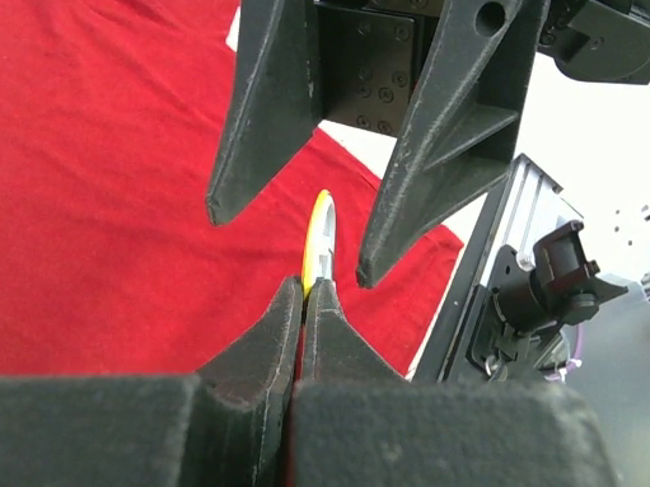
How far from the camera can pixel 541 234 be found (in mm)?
725

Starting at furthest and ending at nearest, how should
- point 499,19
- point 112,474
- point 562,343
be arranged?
point 562,343, point 499,19, point 112,474

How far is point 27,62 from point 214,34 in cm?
21.2

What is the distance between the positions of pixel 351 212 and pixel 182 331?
9.24 inches

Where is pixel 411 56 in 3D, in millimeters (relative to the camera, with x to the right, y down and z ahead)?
(32, -68, 178)

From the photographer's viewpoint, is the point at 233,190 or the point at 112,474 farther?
the point at 233,190

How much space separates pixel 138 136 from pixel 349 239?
233 millimetres

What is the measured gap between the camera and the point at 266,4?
6.19 inches

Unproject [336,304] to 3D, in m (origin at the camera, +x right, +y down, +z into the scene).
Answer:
(0.003, 0.015, 0.121)

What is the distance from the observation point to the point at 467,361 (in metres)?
0.537

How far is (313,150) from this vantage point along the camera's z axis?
0.570 meters

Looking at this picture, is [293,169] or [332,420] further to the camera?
[293,169]

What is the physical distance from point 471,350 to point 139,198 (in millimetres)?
370

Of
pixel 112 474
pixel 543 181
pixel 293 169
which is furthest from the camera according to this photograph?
pixel 543 181

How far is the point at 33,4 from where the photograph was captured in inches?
18.53

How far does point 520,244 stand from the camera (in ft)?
2.267

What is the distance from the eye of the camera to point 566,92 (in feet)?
2.312

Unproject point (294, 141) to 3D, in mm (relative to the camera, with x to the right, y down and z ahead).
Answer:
(-12, -39, 191)

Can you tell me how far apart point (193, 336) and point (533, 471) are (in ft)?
1.297

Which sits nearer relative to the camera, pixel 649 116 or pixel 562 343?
pixel 562 343

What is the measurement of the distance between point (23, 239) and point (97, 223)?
5.4 cm

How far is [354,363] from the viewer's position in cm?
8.4

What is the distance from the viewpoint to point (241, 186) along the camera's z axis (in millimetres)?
169
